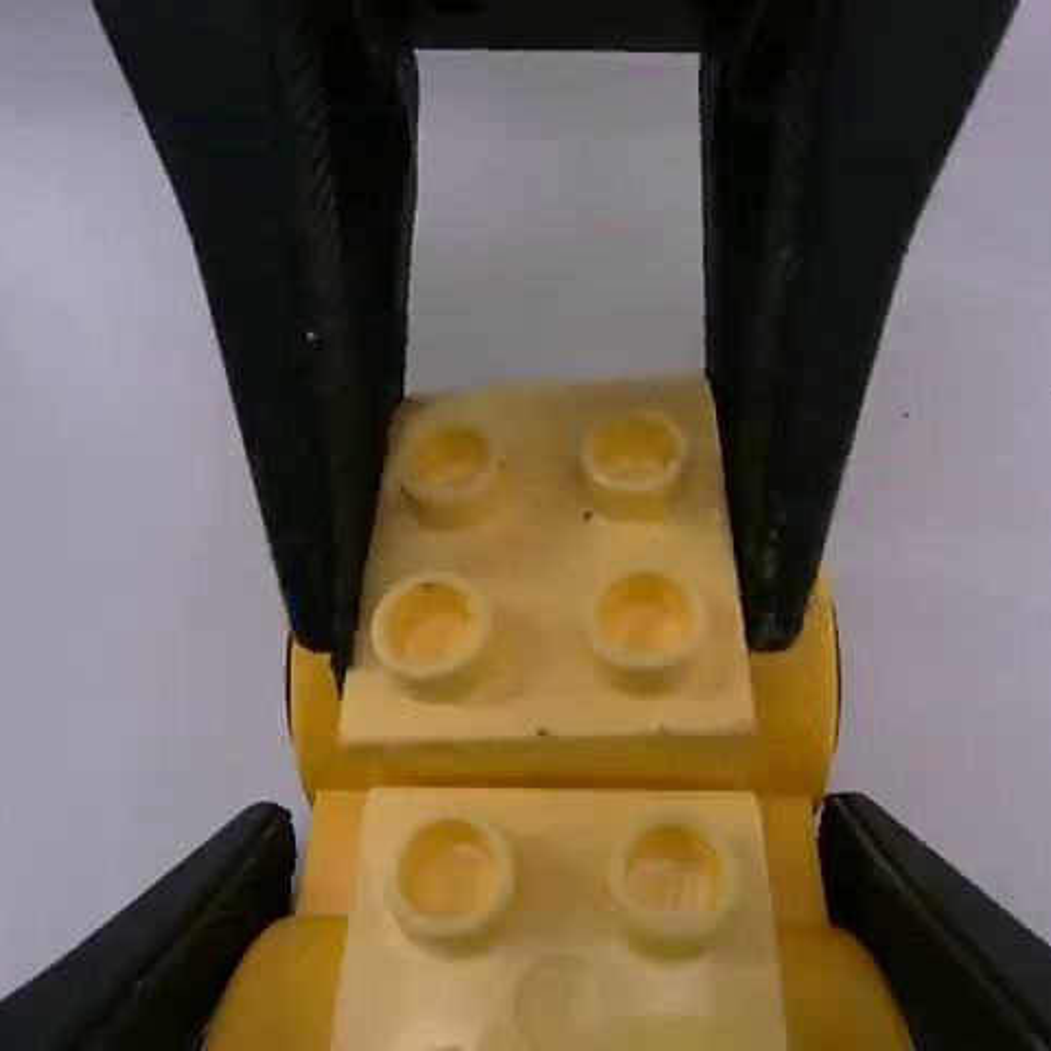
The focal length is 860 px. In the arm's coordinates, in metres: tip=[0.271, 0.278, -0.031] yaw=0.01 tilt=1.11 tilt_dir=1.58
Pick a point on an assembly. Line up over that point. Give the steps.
Assembly: pixel (548, 756)
Going straight down, the gripper lands at: (567, 850)
Gap right in the image ≈ -0.001 m
Gap up in the image ≈ -0.004 m
Image right, in the arm's axes = (cos(yaw), sin(yaw)) = (cos(0.01), sin(0.01)) = (1.000, 0.010)
Image up, in the arm's axes = (-sin(yaw), cos(yaw)) = (-0.010, 1.000)
Move = gap right · image right + gap up · image up = -0.001 · (1.000, 0.010) + (-0.004) · (-0.010, 1.000) = (-0.001, -0.004) m
New position = tip + move = (0.271, 0.278) + (-0.001, -0.004) = (0.270, 0.274) m
Distance to move = √((-0.001)² + (-0.004)²) = 0.004 m
Already lined up (within 0.02 m)? 0.004 < 0.02, so yes
